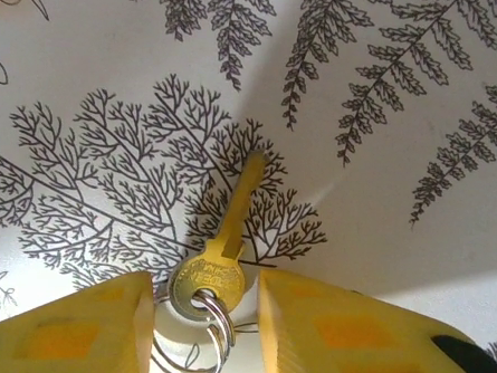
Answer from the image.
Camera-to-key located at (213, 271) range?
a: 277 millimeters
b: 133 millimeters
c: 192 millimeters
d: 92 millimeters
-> d
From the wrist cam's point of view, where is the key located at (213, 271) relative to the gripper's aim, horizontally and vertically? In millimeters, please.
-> right: 2 millimeters and up: 5 millimeters
